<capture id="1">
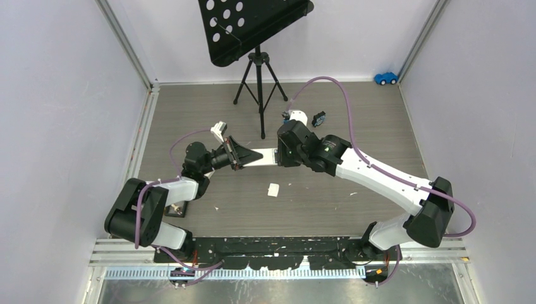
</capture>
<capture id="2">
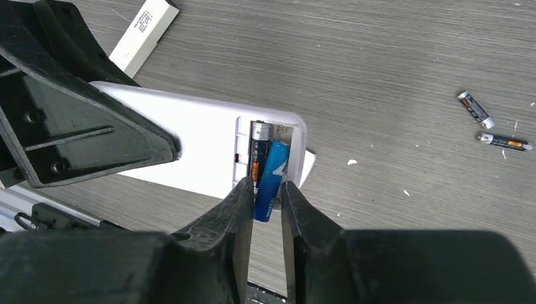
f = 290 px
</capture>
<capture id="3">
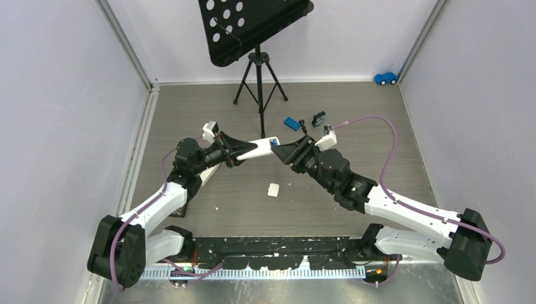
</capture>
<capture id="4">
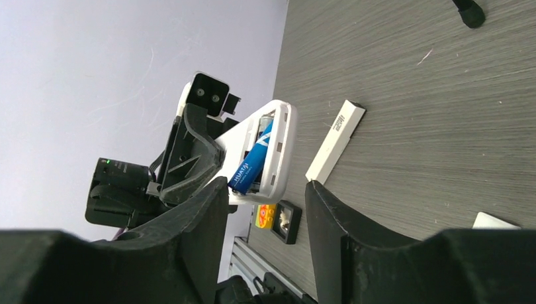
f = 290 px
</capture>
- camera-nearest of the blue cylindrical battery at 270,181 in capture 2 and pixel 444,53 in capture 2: the blue cylindrical battery at 270,181 in capture 2
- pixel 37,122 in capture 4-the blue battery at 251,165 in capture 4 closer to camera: the blue battery at 251,165 in capture 4
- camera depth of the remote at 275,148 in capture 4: 140mm
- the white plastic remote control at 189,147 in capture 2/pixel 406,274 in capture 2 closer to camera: pixel 406,274 in capture 2
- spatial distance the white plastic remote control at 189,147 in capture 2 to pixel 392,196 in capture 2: 240mm
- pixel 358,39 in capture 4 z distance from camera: 482mm
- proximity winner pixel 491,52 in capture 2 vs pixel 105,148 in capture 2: pixel 105,148 in capture 2
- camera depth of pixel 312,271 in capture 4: 485mm
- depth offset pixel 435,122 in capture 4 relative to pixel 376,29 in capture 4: -117mm
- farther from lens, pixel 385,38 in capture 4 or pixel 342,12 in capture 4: pixel 342,12 in capture 4
